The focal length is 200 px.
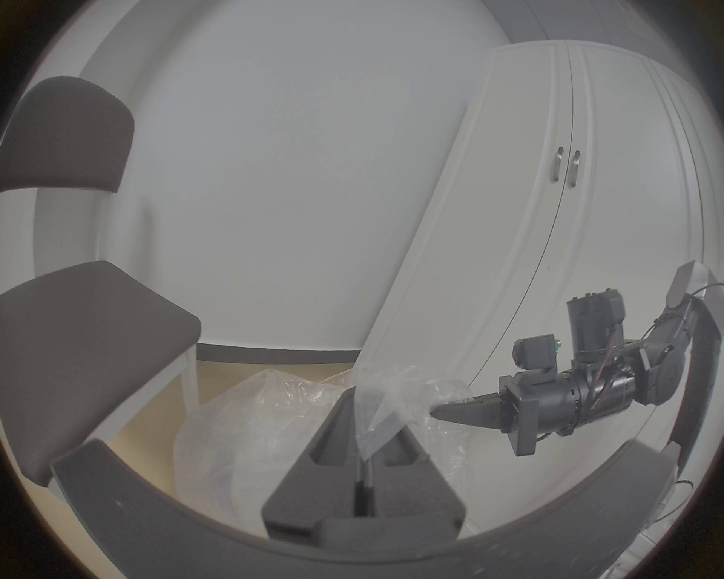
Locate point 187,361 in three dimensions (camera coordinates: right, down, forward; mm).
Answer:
(-315, 130, 265)

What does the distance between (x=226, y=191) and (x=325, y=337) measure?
72.8 centimetres

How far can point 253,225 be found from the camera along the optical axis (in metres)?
0.568

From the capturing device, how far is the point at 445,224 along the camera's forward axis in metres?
0.561

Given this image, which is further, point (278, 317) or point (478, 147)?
point (278, 317)

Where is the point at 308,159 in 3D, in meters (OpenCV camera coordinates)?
(-0.176, -0.431, 0.558)

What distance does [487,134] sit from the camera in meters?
0.460

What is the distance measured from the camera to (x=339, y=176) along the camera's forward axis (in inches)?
24.90

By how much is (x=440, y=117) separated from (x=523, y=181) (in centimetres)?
58.9

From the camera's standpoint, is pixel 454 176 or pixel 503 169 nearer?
pixel 503 169

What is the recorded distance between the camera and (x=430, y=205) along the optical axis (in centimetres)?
61.0

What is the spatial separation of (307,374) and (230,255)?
621 millimetres

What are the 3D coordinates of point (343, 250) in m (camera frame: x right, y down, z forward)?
(-0.072, -0.160, 0.776)

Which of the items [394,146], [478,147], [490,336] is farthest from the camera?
[394,146]

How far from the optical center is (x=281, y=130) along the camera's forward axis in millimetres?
474

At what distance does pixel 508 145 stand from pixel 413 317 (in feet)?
2.011

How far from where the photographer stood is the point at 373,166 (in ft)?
2.195

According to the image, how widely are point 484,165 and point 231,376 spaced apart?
1162 mm

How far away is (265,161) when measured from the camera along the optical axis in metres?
0.499

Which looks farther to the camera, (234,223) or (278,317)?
(278,317)

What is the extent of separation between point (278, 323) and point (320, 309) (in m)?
0.190

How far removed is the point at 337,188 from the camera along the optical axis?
0.651m

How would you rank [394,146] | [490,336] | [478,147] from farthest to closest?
[394,146] → [478,147] → [490,336]
